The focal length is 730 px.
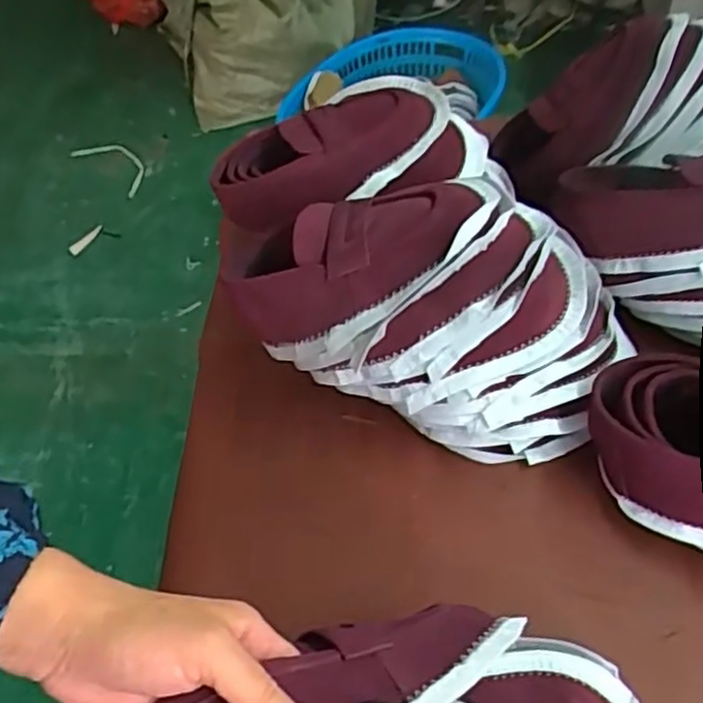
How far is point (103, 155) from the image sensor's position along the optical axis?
7.442ft

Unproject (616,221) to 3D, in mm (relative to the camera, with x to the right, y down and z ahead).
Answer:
(236, -116, 650)

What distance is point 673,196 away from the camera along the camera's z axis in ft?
2.055

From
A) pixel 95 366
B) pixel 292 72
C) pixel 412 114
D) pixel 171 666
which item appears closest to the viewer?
pixel 171 666

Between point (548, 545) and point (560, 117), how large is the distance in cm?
42.6

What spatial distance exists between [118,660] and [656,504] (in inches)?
15.60

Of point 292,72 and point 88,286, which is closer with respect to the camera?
point 88,286

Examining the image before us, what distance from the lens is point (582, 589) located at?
0.553 meters

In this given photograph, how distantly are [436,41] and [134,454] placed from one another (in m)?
1.381

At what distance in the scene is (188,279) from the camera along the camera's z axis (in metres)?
1.891

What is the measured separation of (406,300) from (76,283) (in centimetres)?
155.8

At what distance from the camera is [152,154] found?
7.471 ft

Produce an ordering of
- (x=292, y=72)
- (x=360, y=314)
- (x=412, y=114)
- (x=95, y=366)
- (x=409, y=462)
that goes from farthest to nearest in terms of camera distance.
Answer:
1. (x=292, y=72)
2. (x=95, y=366)
3. (x=412, y=114)
4. (x=409, y=462)
5. (x=360, y=314)

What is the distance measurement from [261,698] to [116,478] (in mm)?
1350

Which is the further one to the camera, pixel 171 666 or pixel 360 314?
pixel 360 314

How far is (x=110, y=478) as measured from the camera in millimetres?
1588

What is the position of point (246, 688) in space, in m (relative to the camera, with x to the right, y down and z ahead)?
(-0.047, 0.151, 0.325)

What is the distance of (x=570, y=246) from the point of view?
623 mm

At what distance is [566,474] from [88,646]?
410 mm

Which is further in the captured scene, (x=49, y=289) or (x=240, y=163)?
(x=49, y=289)

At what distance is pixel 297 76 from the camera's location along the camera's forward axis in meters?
2.126

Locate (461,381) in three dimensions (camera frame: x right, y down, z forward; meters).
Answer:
(0.085, 0.023, 0.563)

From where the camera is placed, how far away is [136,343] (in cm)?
180.1
